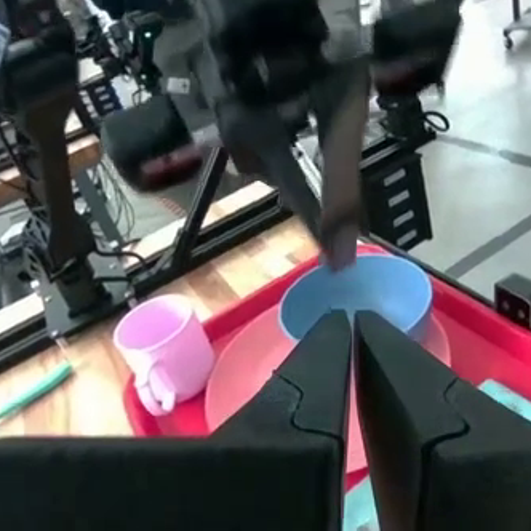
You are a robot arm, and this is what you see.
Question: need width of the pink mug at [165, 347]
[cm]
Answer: Maybe 8.2 cm.

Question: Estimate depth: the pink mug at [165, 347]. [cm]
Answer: Somewhere near 51.1 cm.

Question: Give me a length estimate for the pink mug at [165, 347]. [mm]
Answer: I'd put the pink mug at [165, 347] at 115 mm.

